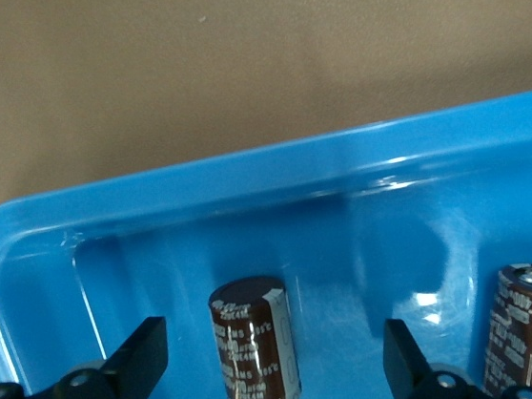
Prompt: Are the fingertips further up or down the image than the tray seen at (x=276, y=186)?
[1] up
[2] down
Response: [2]

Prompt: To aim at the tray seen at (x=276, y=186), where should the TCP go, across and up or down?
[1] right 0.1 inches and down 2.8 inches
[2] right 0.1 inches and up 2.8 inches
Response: [2]

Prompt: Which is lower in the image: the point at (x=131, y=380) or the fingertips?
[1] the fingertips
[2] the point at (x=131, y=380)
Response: [2]

